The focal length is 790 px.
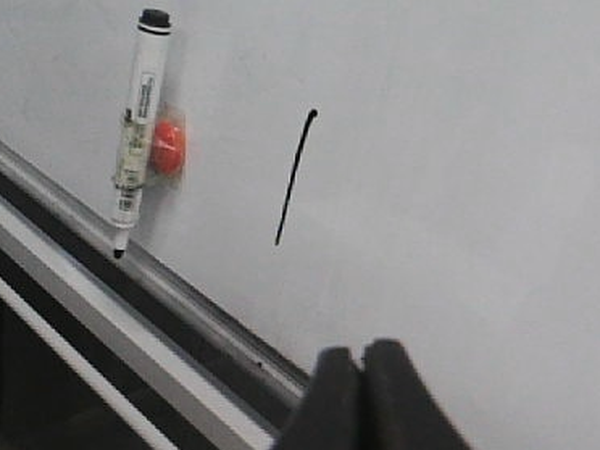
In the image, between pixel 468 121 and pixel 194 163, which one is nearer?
pixel 468 121

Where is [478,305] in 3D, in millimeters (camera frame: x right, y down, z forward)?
(68, 31, 298)

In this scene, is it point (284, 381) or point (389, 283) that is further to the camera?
point (284, 381)

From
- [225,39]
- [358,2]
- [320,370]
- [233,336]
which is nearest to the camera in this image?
[320,370]

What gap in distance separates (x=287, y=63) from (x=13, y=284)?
0.342m

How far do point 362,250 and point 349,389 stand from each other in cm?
24.0

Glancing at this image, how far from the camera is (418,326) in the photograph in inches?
12.65

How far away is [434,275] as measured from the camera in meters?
0.310

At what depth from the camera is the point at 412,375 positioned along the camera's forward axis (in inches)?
3.96

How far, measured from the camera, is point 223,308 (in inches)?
16.27

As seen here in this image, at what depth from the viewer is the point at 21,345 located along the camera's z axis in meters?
0.609

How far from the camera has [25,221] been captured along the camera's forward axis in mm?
566

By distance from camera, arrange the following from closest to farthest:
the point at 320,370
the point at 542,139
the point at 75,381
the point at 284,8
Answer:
the point at 320,370, the point at 542,139, the point at 284,8, the point at 75,381

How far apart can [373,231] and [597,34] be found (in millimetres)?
124

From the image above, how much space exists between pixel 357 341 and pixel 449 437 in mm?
263

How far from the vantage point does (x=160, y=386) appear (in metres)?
0.459

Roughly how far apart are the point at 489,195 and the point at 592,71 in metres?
0.059

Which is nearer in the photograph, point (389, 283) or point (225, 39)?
point (389, 283)

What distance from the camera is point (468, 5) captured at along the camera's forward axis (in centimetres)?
27.7

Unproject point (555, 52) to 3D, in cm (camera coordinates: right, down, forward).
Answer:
(8.6, -5.8, 25.7)

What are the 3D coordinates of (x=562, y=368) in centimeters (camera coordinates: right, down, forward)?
(9.3, 5.1, 27.7)

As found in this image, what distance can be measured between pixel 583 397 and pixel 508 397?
0.031 metres

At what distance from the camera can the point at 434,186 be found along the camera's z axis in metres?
0.302
